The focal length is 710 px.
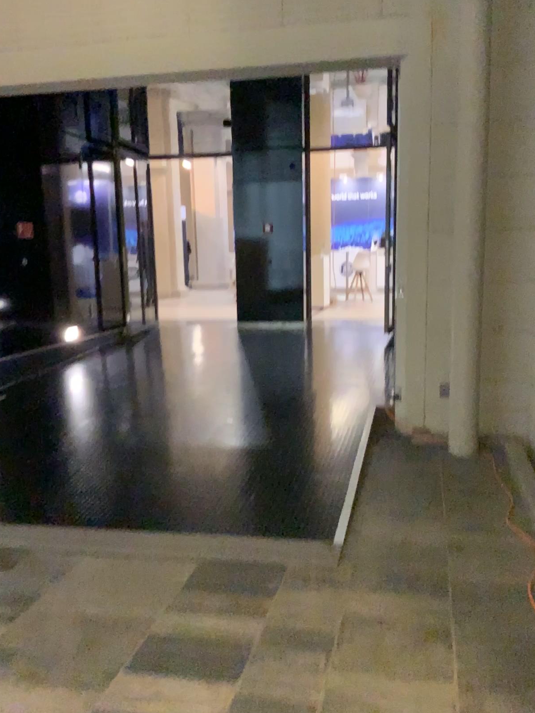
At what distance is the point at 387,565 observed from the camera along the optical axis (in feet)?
11.3

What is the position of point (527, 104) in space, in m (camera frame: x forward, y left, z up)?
(4.66, -1.69, 1.64)

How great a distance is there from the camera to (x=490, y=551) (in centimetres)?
358

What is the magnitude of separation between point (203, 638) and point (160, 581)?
548 millimetres

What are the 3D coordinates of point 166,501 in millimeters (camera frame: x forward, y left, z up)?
(4105, 580, -837)

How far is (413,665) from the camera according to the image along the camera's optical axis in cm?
262

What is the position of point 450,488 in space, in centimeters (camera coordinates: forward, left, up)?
(444, -115, -83)

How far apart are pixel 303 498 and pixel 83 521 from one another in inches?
49.6

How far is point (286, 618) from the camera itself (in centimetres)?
290

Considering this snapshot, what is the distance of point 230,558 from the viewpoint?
11.4 feet

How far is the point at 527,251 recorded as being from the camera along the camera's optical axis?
16.1 feet

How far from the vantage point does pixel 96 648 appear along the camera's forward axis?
2.69 metres

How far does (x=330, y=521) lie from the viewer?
371 cm

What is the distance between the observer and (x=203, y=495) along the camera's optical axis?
163 inches
